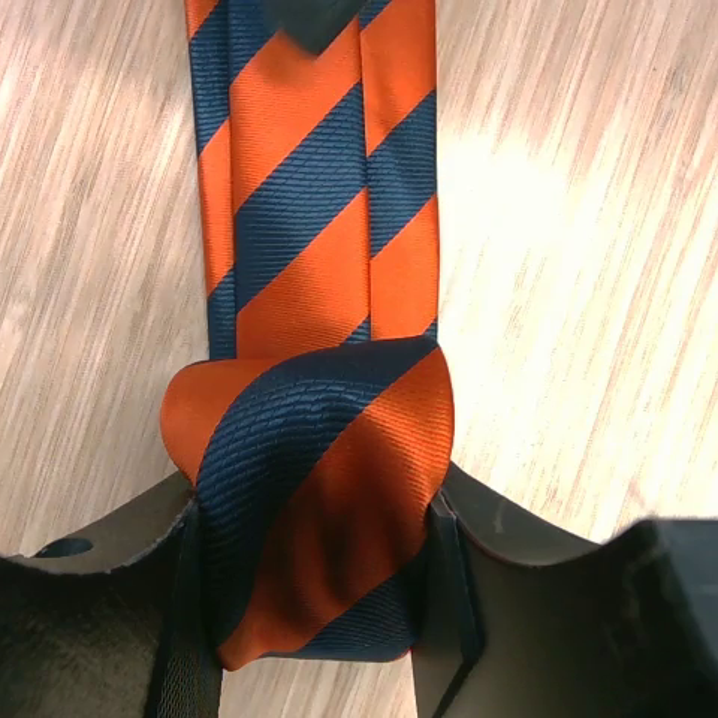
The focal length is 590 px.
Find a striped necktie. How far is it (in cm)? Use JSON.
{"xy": [310, 434], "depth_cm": 9.5}
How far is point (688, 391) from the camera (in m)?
0.165
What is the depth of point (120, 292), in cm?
15.2
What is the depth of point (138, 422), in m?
0.154
